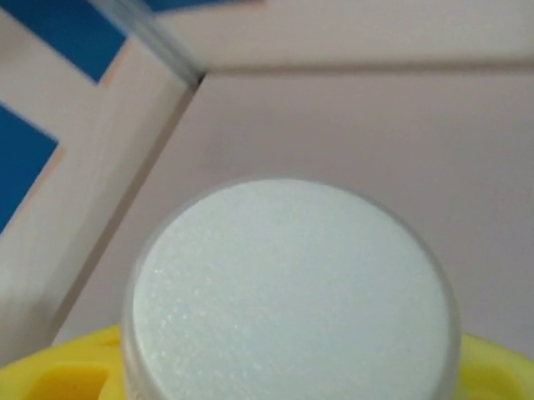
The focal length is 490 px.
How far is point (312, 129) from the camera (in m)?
0.65
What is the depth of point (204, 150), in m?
0.75
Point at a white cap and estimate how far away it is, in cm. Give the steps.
Location: (292, 334)
Endpoints: (124, 321), (457, 321)
Apparent span = 457 - 124 = 333 px
True span: about 3.8 cm
Depth = focal length * true span / apparent span = 490 * 3.8 / 333 = 5.6 cm
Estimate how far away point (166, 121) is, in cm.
88.5
